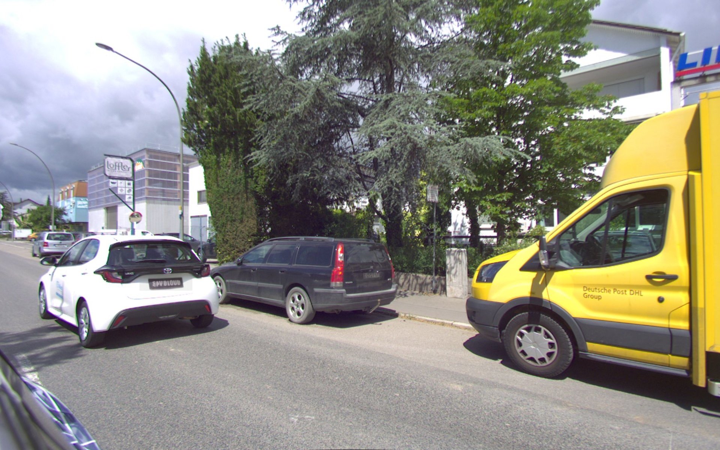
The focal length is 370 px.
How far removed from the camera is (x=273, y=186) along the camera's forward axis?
12.7 meters

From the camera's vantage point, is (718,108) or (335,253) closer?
(718,108)

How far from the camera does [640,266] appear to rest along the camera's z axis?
3488 millimetres

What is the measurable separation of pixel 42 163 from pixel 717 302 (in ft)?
162

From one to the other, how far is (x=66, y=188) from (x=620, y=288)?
97.2 meters

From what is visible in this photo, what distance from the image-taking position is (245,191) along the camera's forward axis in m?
13.6

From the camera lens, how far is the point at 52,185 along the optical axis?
3837 centimetres

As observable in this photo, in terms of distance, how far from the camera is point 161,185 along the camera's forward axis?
50.4 meters

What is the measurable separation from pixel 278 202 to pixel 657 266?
11.5m

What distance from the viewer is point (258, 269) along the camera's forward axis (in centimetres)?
727

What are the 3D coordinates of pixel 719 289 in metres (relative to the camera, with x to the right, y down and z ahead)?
(3.01, 0.53, 3.09)

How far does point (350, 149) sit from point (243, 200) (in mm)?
5788

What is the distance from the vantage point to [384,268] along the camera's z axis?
21.6ft

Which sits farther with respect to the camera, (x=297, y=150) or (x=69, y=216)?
(x=69, y=216)

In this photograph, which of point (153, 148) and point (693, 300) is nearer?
point (693, 300)

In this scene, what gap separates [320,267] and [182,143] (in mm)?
11683

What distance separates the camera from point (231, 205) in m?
14.3

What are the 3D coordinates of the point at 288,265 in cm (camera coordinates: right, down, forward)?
(-117, 72, 666)

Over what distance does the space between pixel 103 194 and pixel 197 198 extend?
28.9m

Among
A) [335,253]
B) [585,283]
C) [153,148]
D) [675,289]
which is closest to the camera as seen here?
[675,289]

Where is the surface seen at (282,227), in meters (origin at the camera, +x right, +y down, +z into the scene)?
(-2.78, 0.12, 14.53)

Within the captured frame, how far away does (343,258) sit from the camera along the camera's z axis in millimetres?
6045

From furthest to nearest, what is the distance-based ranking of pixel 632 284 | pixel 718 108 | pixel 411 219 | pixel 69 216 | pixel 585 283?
pixel 69 216
pixel 411 219
pixel 585 283
pixel 632 284
pixel 718 108
